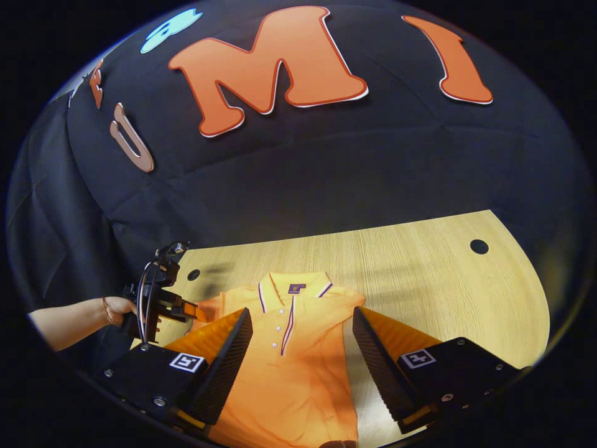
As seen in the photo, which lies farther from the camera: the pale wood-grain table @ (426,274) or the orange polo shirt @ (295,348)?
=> the pale wood-grain table
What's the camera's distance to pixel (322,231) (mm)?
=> 555mm
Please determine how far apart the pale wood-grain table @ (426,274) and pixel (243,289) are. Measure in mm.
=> 428mm
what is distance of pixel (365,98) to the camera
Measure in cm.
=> 27.7cm
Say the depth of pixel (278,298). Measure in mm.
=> 408mm
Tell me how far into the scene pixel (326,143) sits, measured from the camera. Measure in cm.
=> 36.4cm
